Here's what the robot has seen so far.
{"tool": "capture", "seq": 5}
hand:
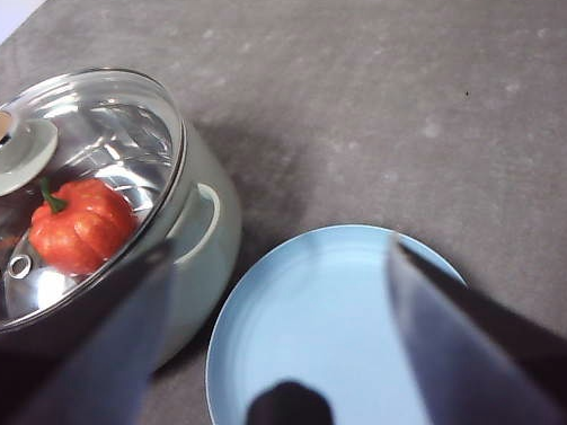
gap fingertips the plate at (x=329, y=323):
11.2 inches
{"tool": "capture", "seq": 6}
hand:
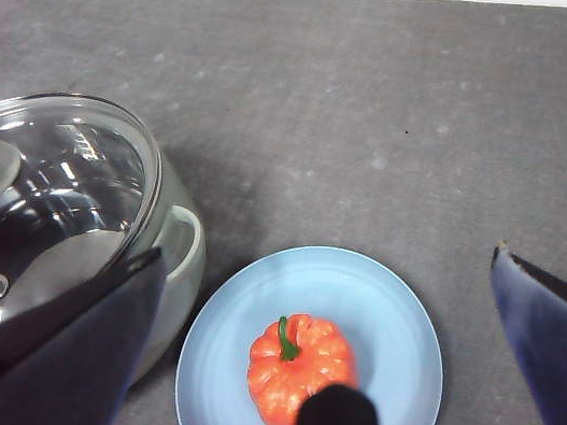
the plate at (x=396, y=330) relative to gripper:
2.2 inches to the right, 7.8 inches down, 8.2 inches forward
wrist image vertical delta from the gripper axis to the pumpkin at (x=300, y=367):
7.0 inches down
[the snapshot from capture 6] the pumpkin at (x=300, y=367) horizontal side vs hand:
Left
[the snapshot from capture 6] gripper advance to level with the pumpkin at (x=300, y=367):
5.8 inches
